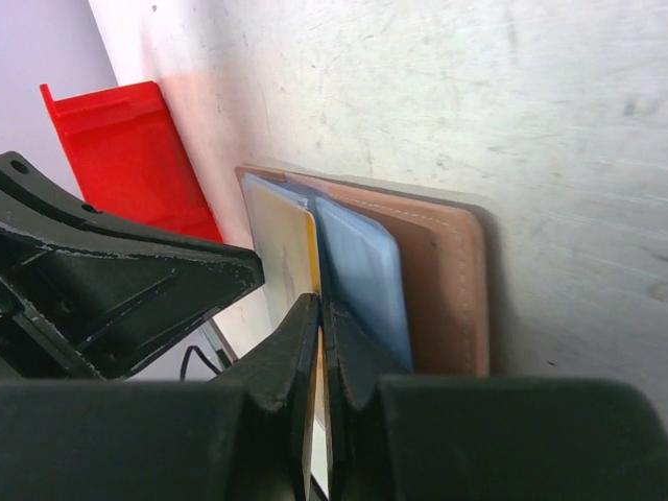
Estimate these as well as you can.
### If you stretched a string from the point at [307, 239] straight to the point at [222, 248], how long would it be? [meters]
0.07

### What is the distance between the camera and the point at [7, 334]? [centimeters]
17

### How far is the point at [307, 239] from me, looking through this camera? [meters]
0.15

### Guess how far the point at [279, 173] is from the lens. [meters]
0.18

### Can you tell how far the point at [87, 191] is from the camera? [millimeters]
307

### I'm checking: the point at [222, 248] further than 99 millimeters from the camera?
yes

